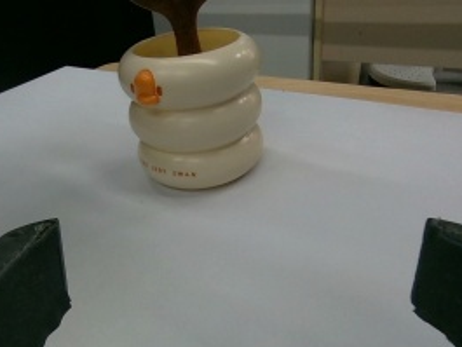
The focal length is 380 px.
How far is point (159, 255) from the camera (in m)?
0.242
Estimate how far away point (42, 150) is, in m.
0.389
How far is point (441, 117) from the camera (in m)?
0.346
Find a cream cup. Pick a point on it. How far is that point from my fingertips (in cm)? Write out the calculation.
Where the fingertips would meet: pixel (234, 231), depth ~ 11.2 cm
Cream cup: pixel (185, 170), depth ~ 27.9 cm
Ahead = object depth - fingertip depth = 27.9 - 11.2 = 16.7 cm
Right of the fingertips ~ -2.3 cm
Down from the fingertips ~ -3.5 cm
Total distance = sqrt(ahead**2 + right**2 + down**2) = sqrt(16.7**2 + (-2.3)**2 + (-3.5)**2) = 17.2 cm
